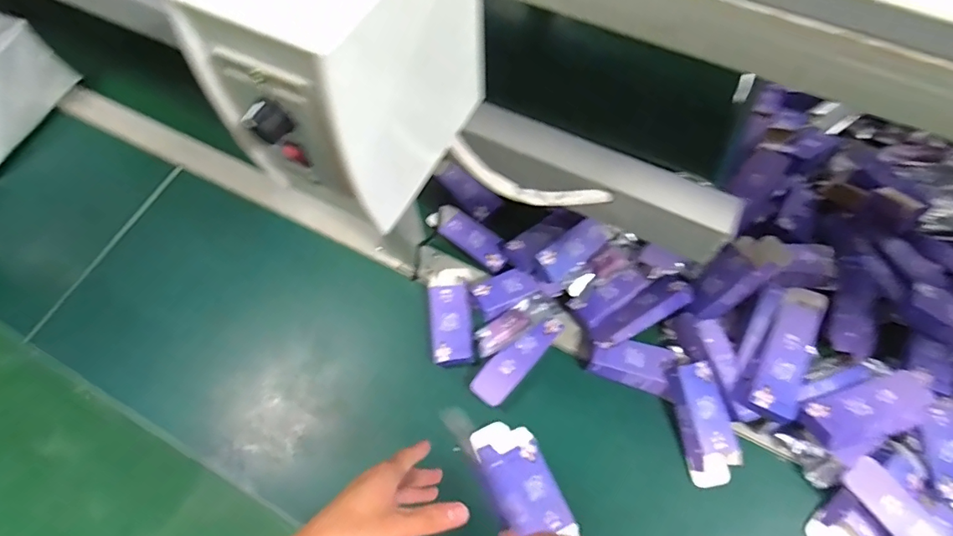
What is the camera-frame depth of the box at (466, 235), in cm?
76.0
